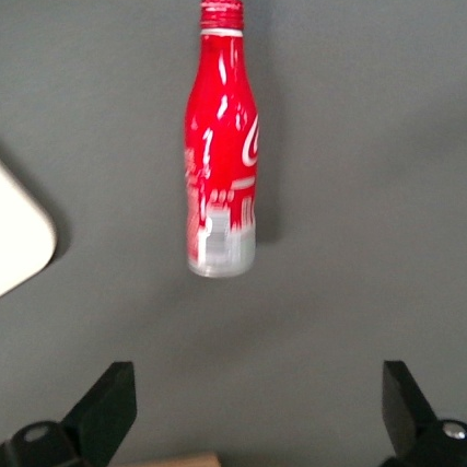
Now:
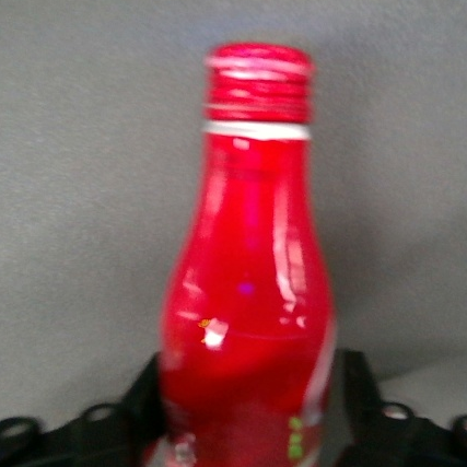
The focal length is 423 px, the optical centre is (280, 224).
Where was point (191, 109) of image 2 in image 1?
[190, 25]
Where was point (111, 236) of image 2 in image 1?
[153, 90]
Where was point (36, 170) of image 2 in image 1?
[116, 56]
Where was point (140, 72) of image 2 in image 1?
[165, 7]
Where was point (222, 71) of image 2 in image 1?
[207, 8]
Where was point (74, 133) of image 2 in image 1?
[135, 38]
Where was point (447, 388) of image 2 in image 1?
[318, 165]
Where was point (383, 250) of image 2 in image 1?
[283, 94]
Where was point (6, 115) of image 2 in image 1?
[101, 29]
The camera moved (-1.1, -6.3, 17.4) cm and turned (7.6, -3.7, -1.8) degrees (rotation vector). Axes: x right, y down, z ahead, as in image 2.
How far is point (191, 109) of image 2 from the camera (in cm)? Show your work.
Same point in image 1: (190, 25)
Lens distortion: small
With the camera's turn undone = (190, 25) rotated by (-7.6, 3.7, 1.8) degrees = (227, 89)
Parallax in x = 227 - 191 = 36 px
Pixels from centre = 227 - 280 = -53 px
Depth = (focal length * move right - pixels from centre * move ahead) / parallax = (423 * (-1.1) - (-53) * 17.4) / 36 = (-465.3 - (-922.2)) / 36 = 456.9 / 36 = 12.7 cm
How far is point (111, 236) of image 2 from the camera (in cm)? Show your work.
Same point in image 1: (153, 90)
Lens distortion: small
With the camera's turn undone = (153, 90) rotated by (-7.6, 3.7, 1.8) degrees = (189, 148)
Parallax in y = 148 - 236 = -88 px
Pixels from centre = 148 - 224 = -76 px
Depth = (focal length * move down - pixels from centre * move ahead) / parallax = (423 * (-6.3) - (-76) * 17.4) / (-88) = (-2664.9 - (-1322.4)) / (-88) = -1342.5 / (-88) = 15.3 cm
